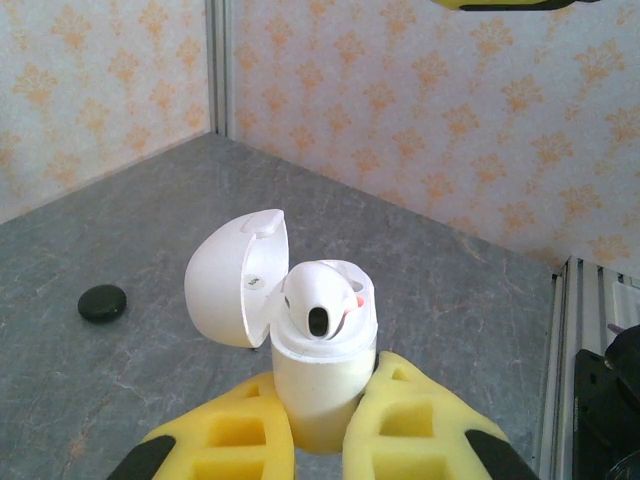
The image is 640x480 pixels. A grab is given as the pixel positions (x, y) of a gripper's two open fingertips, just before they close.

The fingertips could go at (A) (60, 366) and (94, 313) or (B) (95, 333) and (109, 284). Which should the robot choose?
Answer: B

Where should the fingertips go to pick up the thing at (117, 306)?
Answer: [[70, 318], [136, 297]]

